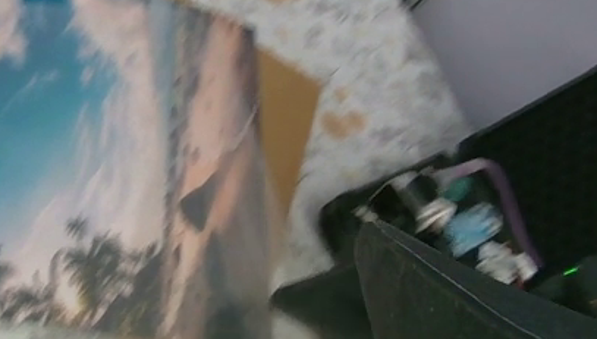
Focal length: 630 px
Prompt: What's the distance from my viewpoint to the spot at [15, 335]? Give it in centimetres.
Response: 45.1 cm

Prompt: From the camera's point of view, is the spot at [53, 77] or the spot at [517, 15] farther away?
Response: The spot at [517, 15]

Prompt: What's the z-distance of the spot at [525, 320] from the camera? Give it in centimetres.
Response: 9.2 cm

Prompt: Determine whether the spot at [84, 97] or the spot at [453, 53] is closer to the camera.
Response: The spot at [84, 97]

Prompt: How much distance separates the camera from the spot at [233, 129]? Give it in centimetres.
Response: 67.5 cm

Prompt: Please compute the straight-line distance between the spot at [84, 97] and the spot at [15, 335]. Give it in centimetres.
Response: 23.4 cm

